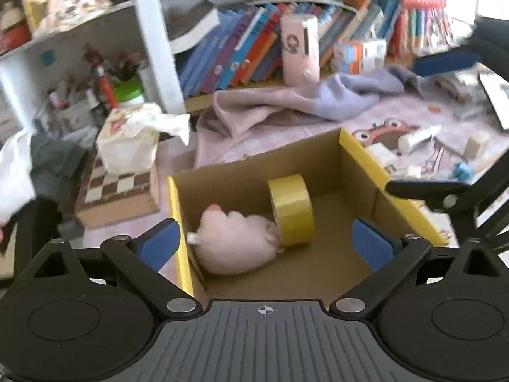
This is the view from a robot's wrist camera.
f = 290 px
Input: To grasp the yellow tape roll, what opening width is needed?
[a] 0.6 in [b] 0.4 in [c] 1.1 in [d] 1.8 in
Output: d
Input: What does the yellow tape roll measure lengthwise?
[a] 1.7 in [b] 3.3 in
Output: b
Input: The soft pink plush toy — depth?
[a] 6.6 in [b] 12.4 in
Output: b
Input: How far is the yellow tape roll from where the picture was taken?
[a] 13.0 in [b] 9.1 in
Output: a
